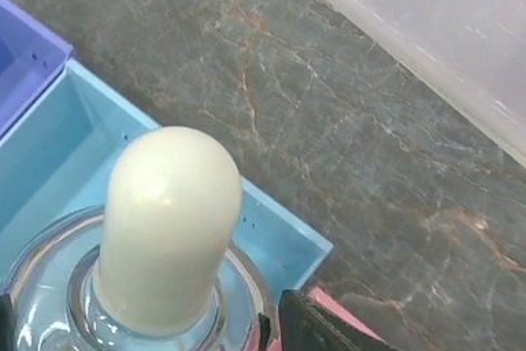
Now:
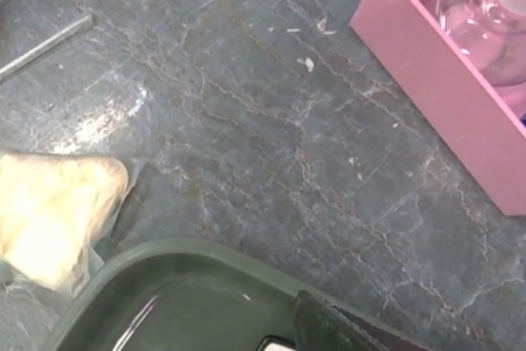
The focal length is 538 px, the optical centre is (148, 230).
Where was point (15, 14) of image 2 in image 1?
out of view
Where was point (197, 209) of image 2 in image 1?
out of view
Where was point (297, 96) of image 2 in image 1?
out of view
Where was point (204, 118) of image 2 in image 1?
out of view
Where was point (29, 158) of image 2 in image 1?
out of view
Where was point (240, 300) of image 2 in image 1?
out of view
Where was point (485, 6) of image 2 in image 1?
out of view
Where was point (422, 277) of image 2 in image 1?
out of view
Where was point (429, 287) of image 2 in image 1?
out of view
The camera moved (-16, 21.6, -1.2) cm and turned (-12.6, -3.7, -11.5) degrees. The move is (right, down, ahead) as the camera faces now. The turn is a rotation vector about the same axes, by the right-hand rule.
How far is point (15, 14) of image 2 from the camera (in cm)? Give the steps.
In image 1: out of view, so can't triangulate
Estimated depth ≈ 35.1 cm
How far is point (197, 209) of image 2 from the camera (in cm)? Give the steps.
In image 1: out of view, so can't triangulate
Estimated depth ≈ 33.3 cm
